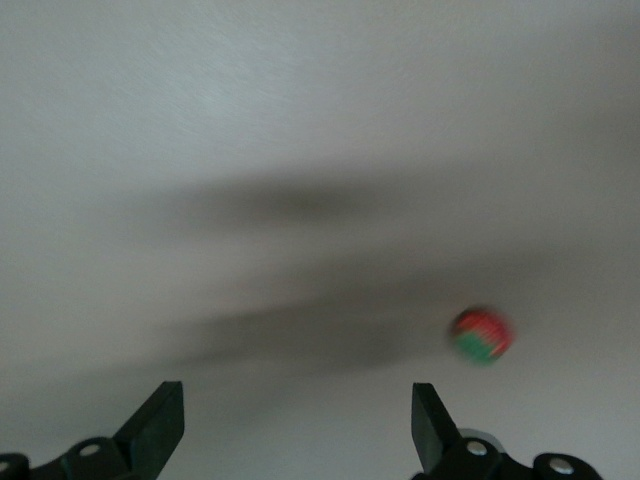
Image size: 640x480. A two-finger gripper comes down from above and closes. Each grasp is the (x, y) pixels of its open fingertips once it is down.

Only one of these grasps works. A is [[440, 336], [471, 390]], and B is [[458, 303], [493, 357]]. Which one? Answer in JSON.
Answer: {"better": "B", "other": "slips"}

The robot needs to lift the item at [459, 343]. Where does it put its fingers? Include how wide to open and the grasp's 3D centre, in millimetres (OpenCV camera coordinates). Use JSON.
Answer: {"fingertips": [[464, 362], [485, 302]], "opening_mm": 43, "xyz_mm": [96, 56, 244]}

